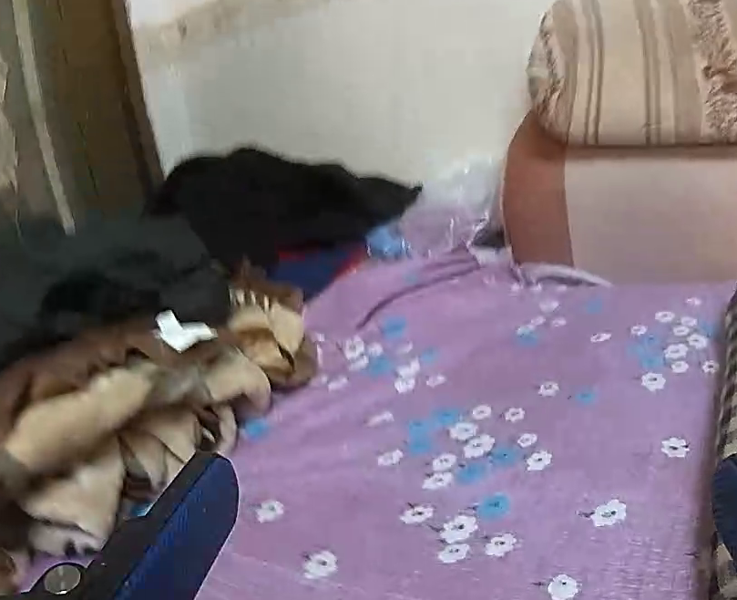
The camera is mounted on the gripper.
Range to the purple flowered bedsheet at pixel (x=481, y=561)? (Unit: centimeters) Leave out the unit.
32.2
